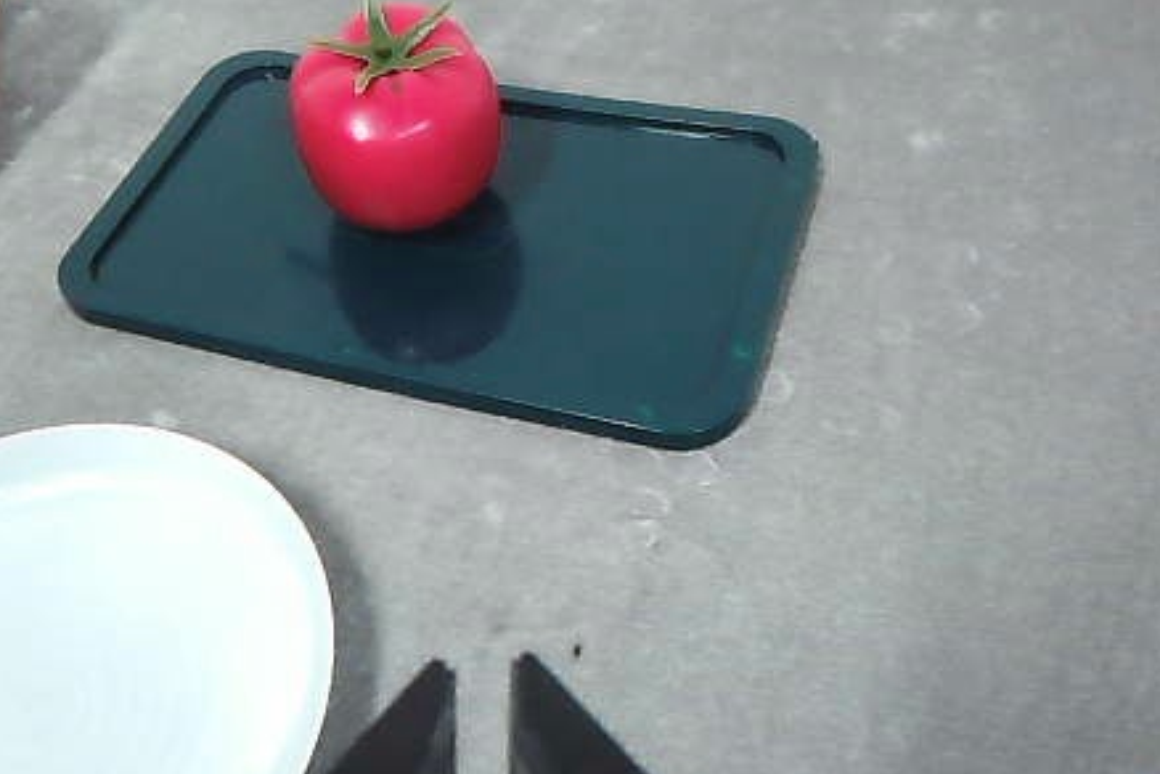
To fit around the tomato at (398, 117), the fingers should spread 7.5 centimetres.
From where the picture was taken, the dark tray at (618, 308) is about 42.0 centimetres away.
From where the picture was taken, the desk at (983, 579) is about 34.6 centimetres away.
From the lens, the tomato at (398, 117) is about 41.2 centimetres away.
